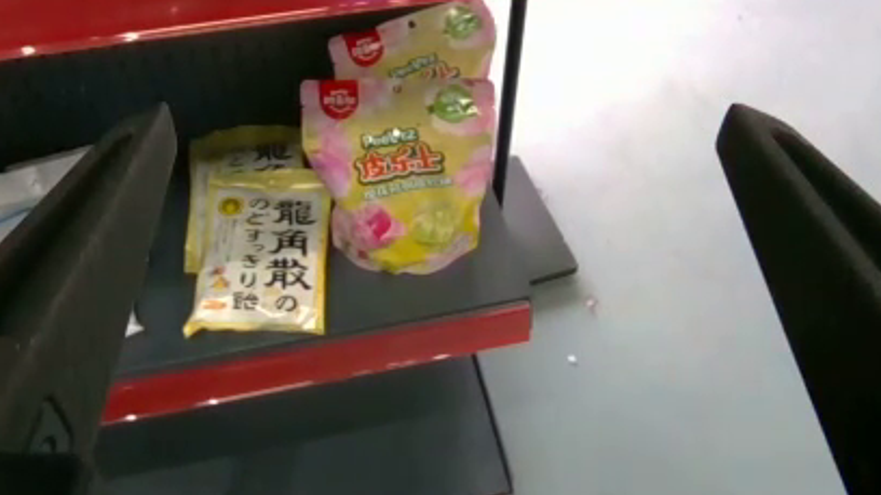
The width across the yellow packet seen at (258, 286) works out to 12.0 cm.
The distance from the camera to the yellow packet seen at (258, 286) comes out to 69.7 cm.
